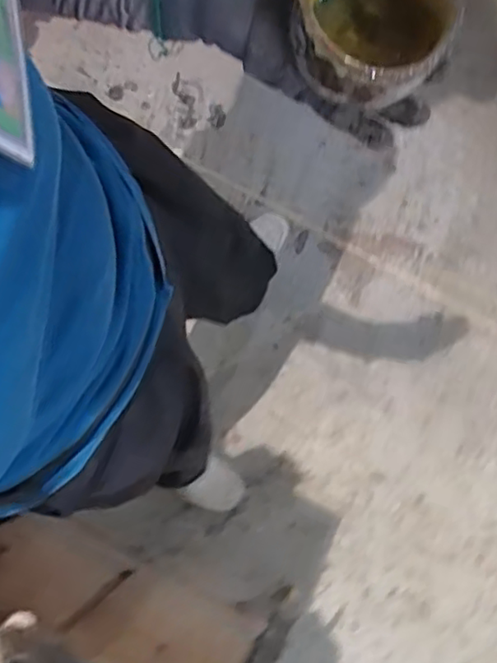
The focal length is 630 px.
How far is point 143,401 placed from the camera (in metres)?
0.507

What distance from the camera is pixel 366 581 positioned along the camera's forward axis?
48.80 inches

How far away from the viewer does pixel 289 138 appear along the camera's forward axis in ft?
4.566

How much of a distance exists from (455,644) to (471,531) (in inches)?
7.75

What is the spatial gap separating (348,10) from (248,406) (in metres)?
1.047

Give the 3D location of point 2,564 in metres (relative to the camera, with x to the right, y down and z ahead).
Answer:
(-0.340, 0.321, 0.954)

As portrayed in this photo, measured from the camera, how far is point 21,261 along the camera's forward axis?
0.882 feet

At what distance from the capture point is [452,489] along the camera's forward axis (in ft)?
4.072

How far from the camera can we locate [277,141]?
55.38 inches

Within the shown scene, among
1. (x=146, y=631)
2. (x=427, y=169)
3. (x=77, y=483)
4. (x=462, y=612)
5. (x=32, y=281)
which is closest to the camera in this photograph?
(x=32, y=281)

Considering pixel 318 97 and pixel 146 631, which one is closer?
pixel 318 97

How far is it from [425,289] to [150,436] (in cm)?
87.3

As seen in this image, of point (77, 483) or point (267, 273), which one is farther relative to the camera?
point (267, 273)

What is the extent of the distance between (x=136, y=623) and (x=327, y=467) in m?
0.484

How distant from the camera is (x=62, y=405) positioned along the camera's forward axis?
37.5 cm

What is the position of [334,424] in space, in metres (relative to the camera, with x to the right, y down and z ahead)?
(0.176, 0.184, 1.290)

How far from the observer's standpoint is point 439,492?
4.084 feet

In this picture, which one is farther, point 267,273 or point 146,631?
point 267,273

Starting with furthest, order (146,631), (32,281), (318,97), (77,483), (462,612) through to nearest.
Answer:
(462,612) → (146,631) → (77,483) → (318,97) → (32,281)

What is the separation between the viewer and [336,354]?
4.252ft

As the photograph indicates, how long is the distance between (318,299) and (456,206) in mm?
361

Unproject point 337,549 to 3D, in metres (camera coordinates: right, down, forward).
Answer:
(0.176, 0.416, 1.258)

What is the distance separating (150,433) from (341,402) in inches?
31.08
